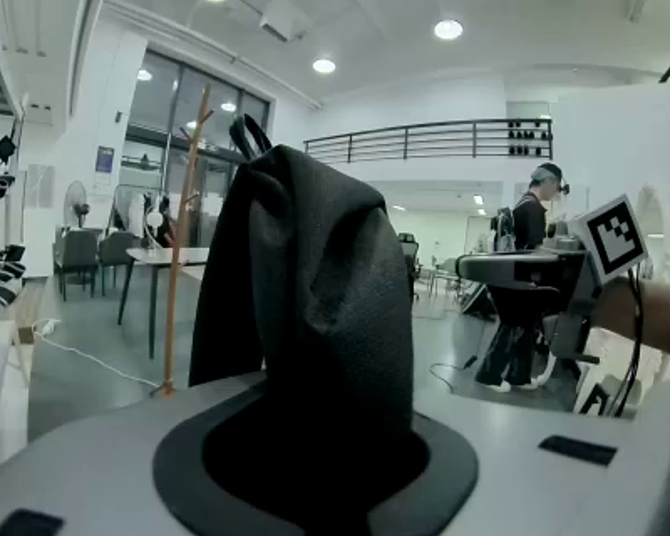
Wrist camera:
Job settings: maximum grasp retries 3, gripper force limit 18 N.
Query: Are the camera and the coat rack @ (176, 247) separated by more than 2 m? Reply YES or NO.
Result: NO.
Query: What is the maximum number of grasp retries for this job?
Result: 3 retries
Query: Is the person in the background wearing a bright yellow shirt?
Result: No, the shirt is dark.
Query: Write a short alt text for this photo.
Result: A wide-angle view of a bright indoor workspace with a dark bag-like item up close and a person standing in the background.
Query: Depth estimate for the spot at (118, 148), please. Roughly is fine. Use a full sentence.
Result: From the viewpoint of this photo, the spot at (118, 148) is 3.3 m away.
Query: How much further away from here is the spot at (371, 10) than the spot at (139, 310)? Roughly is fine. Use a full sentence.
Result: Seen from the camera, the spot at (371, 10) lies further off than the spot at (139, 310) by about 1.3 m.
Query: Of the two, the spot at (211, 196) and the spot at (419, 342), which one is farther back? Use a full sentence.
Result: As for the spot at (211, 196) and the spot at (419, 342), the farther away is the spot at (211, 196).
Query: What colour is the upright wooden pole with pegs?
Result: Orange-brown
